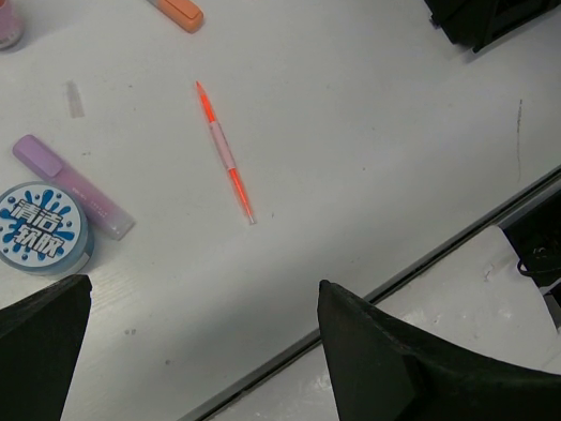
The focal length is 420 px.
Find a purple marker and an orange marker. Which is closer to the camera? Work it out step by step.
Purple marker: pixel (31, 151), depth ~ 34.8 cm
Orange marker: pixel (220, 139), depth ~ 39.1 cm
Comparison: 34.8 < 39.1
Closer to the camera: purple marker
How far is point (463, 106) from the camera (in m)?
0.452
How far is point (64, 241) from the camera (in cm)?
28.9
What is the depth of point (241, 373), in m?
0.363
